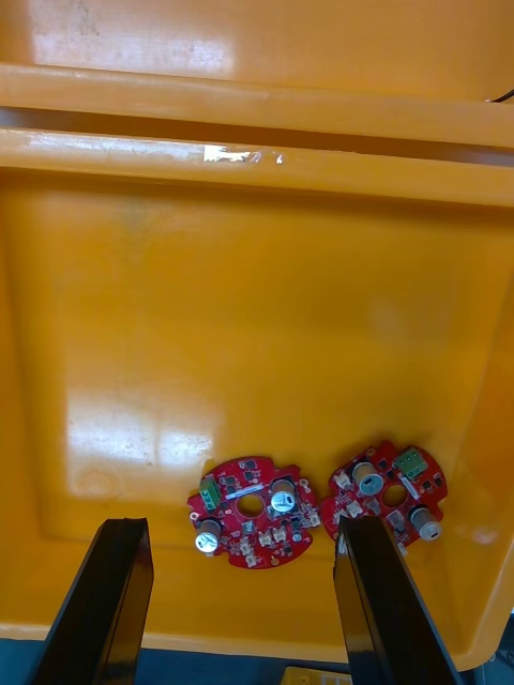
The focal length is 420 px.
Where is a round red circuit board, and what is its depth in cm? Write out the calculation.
Pixel: (222, 496)
Endpoints: (194, 525), (316, 500)
Apparent size = √((316 − 194)² + (525 − 500)²) = 125 px
Physical size ≈ 9.0 cm
Depth = focal length × physical size / apparent size = 420 × 9.0 / 125 = 30.2 cm
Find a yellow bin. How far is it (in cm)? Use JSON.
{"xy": [187, 260], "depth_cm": 24.6}
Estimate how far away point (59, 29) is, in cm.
20.7
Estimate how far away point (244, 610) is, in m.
0.290
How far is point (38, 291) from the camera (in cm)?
25.5
